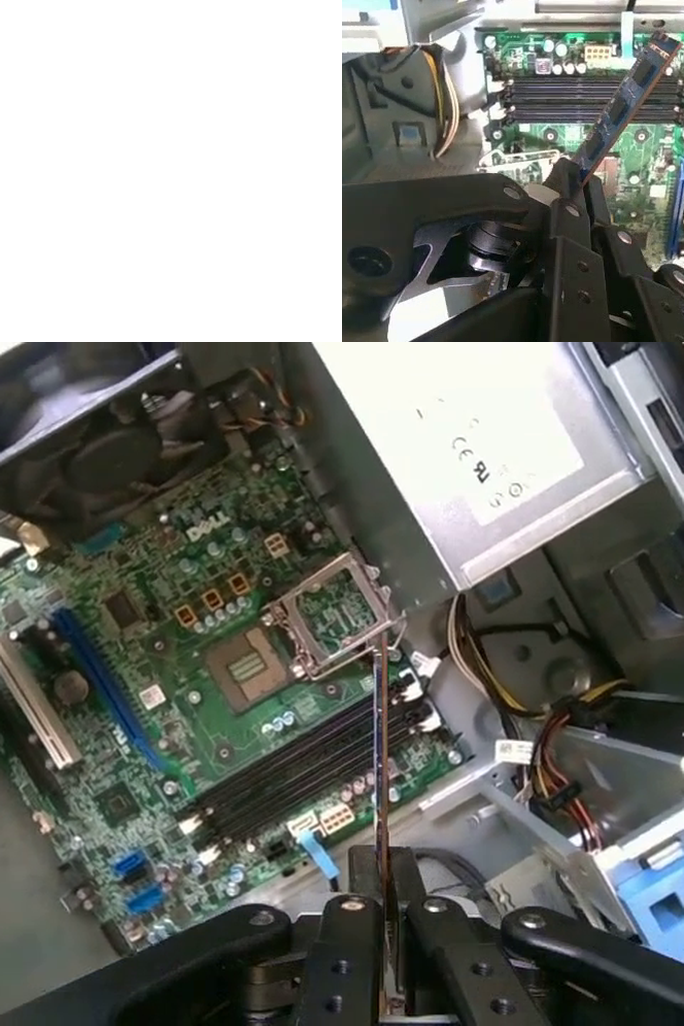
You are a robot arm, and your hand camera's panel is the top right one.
the camera and the ram located at column 629, row 103 more than 30 centimetres apart?
no

What's the distance from my viewpoint to point column 642, row 134? No need to be exact. Don't use digits.
thirty-three centimetres

Tell which is farther away: point column 473, row 107 or point column 650, row 305.
point column 473, row 107

For point column 435, row 211 and point column 424, row 101, whose distance to the camera is larger?
point column 424, row 101

Guess how far point column 353, row 101 is from the lens. No need to be exact. Don't use digits.
thirty-five centimetres

